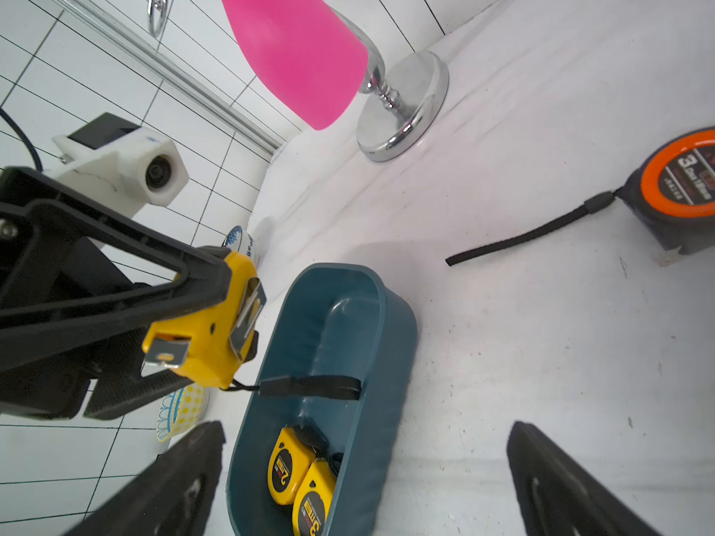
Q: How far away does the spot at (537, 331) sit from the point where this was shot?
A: 20.9 cm
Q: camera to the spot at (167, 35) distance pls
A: 60.5 cm
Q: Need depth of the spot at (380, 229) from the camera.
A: 37.5 cm
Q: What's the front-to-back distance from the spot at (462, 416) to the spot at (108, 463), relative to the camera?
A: 37.0 cm
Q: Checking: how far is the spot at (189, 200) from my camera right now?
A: 71.2 cm
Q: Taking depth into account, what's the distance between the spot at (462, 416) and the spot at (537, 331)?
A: 8.2 cm
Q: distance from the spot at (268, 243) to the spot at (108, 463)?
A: 50.6 cm
